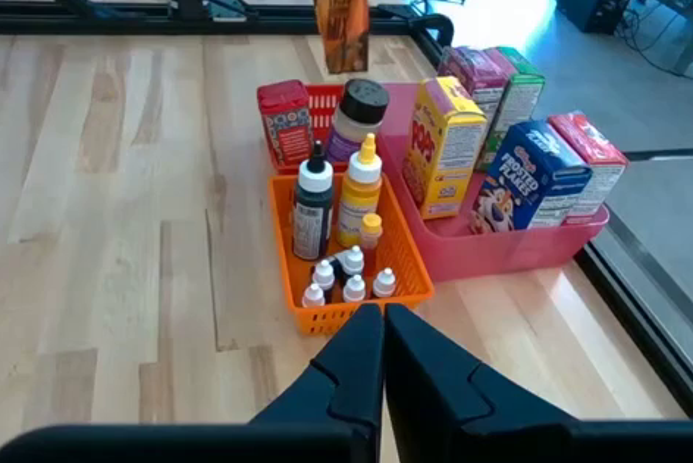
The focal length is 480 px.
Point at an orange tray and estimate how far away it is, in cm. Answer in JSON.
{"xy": [322, 321], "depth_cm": 37.2}
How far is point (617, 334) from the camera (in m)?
0.429
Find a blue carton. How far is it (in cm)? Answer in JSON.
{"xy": [536, 178], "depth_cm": 39.4}
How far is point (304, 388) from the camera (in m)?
0.067
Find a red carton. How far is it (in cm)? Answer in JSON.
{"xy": [595, 149], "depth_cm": 40.2}
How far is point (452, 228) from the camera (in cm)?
50.1
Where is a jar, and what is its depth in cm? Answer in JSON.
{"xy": [360, 110], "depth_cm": 43.7}
